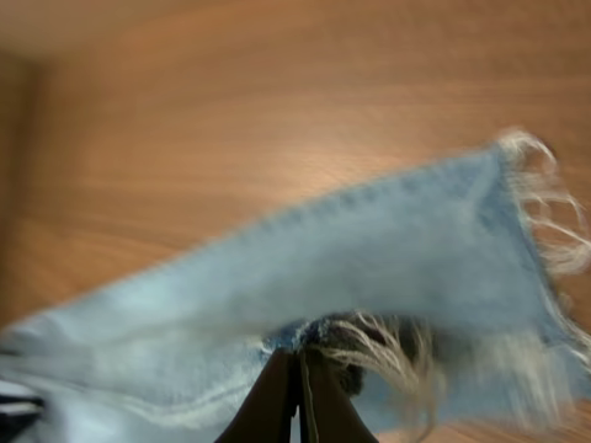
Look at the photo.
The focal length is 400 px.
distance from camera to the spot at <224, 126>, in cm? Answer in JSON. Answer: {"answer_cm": 35.1}
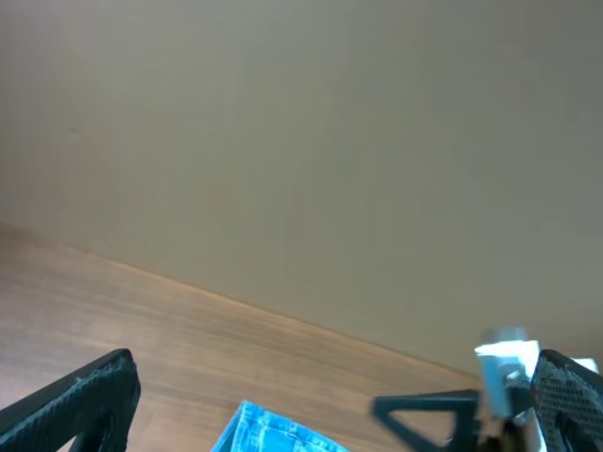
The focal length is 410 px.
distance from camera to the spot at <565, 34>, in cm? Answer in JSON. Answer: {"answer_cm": 53.1}
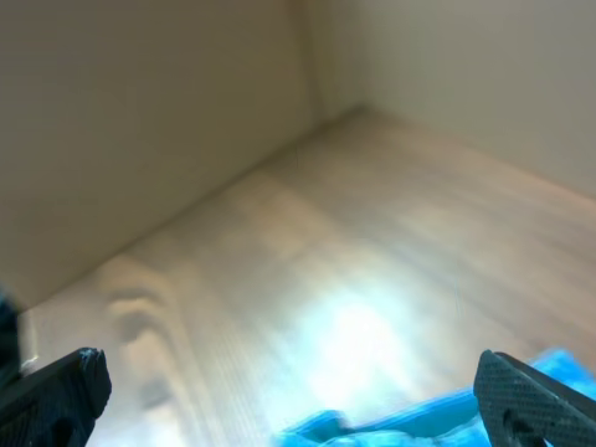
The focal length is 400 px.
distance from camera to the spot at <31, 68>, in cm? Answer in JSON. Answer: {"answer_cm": 54.6}
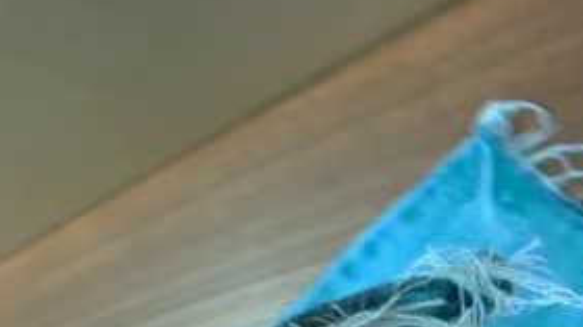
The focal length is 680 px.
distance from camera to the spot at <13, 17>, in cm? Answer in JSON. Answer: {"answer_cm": 27.2}
